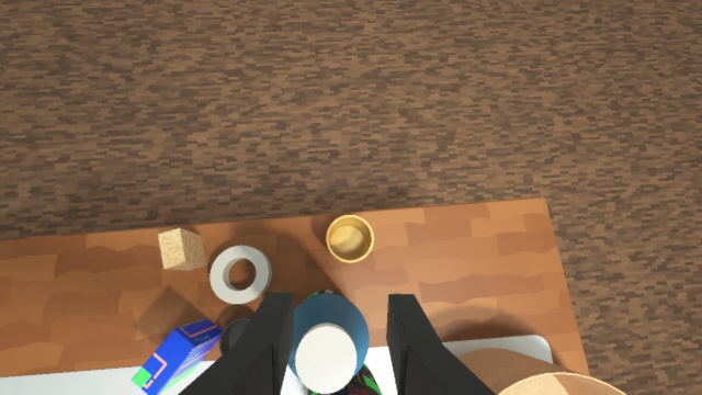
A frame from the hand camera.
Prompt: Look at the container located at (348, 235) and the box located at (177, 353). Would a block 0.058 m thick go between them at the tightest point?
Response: Yes

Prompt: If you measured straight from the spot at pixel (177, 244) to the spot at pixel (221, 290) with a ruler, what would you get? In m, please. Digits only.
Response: 0.061

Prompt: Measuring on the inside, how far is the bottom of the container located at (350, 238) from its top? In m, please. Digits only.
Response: 0.040

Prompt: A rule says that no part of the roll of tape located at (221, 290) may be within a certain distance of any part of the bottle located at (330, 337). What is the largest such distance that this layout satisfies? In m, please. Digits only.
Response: 0.040

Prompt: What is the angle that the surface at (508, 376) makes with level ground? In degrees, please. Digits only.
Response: 89

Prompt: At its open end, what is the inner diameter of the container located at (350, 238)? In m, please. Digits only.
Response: 0.041

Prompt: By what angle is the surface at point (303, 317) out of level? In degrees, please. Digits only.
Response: 66

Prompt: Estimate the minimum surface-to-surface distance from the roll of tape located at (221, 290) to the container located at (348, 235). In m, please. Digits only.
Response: 0.062

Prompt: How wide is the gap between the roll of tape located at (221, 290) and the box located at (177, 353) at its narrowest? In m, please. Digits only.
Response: 0.025

